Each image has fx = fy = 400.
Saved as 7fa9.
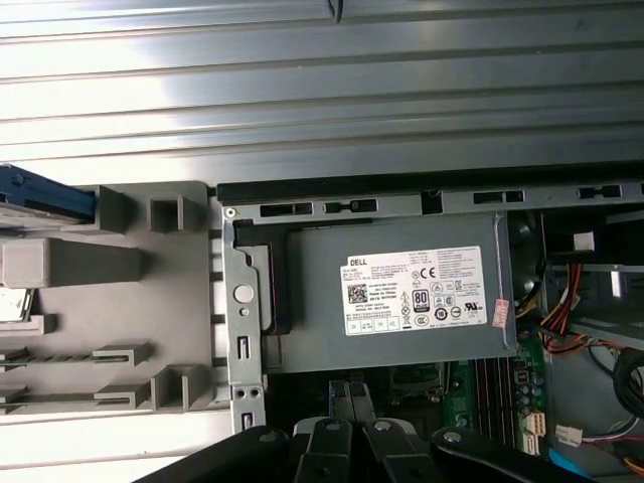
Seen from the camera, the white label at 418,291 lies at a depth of 216 millimeters.
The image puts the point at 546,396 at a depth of 359 millimeters.
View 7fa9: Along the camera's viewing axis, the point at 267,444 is 99 millimeters out.
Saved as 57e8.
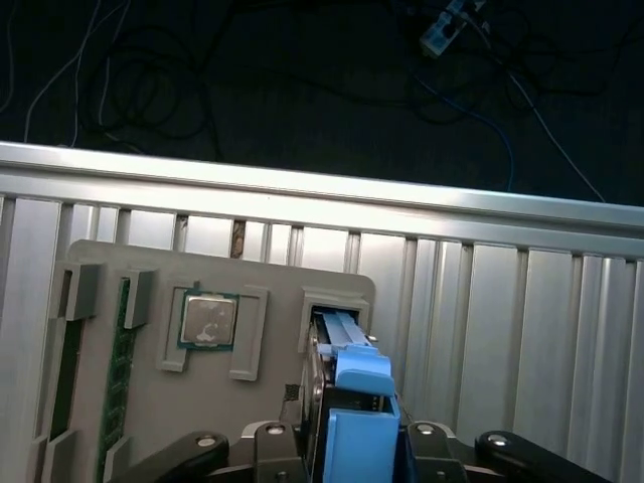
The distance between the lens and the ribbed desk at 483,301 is 276 millimeters.
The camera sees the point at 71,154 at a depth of 271 millimeters.
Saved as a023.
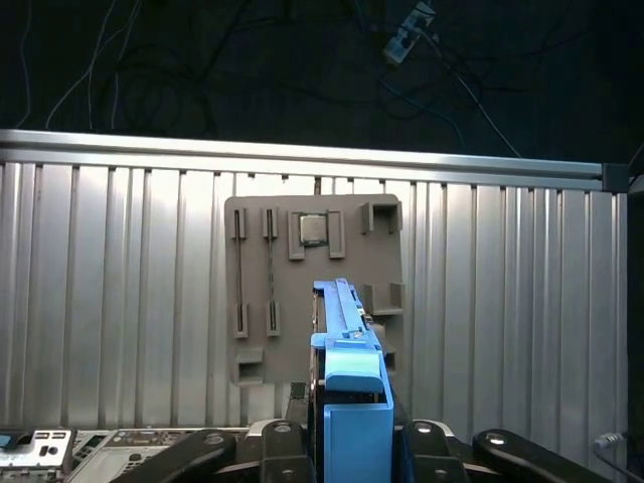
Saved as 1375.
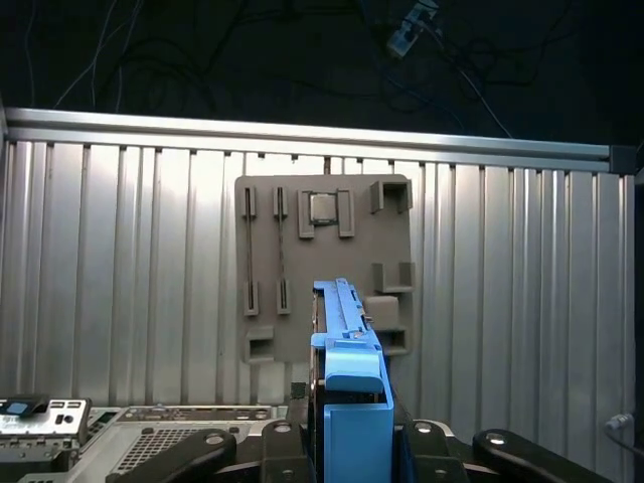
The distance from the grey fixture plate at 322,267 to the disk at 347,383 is 359 millimeters.
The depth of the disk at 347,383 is 112 millimeters.
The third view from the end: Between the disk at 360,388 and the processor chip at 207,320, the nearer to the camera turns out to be the disk.
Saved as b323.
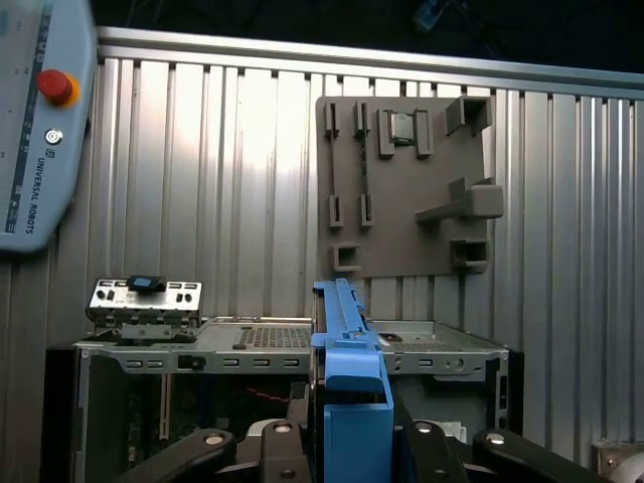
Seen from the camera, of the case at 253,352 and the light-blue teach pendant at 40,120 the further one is the light-blue teach pendant.
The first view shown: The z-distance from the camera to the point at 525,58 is 385 millimeters.
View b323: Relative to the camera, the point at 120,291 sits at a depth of 327 millimeters.
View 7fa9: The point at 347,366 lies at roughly 213 millimeters from the camera.
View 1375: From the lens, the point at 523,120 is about 1403 millimeters away.
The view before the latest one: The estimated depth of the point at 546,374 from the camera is 504 millimeters.
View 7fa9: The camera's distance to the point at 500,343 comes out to 215 millimeters.
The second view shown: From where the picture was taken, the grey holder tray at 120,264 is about 264 millimeters away.
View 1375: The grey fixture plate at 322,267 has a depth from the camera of 471 millimeters.
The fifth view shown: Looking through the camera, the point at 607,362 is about 511 millimeters away.
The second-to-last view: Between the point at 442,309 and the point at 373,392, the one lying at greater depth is the point at 442,309.
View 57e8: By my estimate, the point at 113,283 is 263 millimeters from the camera.
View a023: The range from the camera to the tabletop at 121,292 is 452 millimeters.
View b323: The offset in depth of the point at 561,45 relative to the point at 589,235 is 901 millimeters.
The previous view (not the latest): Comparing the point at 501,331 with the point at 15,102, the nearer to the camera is the point at 501,331.
